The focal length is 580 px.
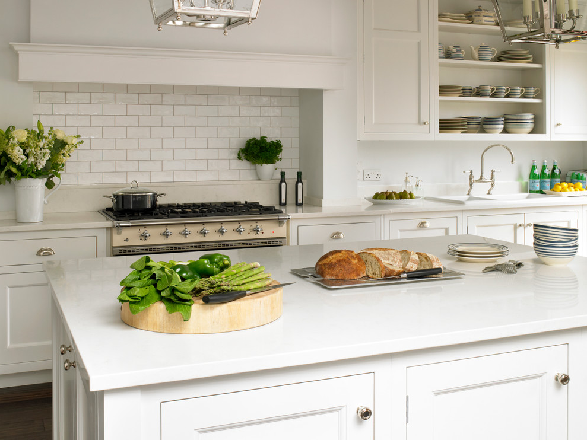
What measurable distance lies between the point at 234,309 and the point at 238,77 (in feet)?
9.18

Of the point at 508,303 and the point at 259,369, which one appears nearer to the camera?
the point at 259,369

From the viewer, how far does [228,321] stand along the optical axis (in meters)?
1.41

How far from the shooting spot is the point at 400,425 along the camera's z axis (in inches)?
56.3

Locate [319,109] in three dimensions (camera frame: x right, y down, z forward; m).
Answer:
(0.19, -0.81, 4.28)

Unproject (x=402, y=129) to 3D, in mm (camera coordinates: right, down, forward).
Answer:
(837, -694, 4465)

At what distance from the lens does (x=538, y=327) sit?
1485 millimetres

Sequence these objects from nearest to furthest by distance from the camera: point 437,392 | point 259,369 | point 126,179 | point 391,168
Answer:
point 259,369 → point 437,392 → point 126,179 → point 391,168

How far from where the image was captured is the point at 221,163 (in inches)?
176

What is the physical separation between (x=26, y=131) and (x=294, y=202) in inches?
78.7

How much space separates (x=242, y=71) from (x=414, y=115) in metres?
1.41

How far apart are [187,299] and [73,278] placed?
0.84m

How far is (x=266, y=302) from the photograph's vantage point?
1.47 metres

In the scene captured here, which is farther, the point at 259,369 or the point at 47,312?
the point at 47,312

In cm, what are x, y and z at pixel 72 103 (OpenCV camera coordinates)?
(-154, -81, 405)

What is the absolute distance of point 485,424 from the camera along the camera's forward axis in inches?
59.9

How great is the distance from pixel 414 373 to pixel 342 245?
1.26 meters

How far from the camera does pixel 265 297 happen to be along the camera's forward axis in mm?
1455

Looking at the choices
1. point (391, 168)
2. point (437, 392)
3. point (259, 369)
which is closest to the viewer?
point (259, 369)

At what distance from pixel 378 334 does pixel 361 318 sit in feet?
0.43

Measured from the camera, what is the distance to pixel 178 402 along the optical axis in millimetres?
1228

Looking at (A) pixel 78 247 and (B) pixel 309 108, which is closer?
(A) pixel 78 247

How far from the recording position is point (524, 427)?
5.16ft
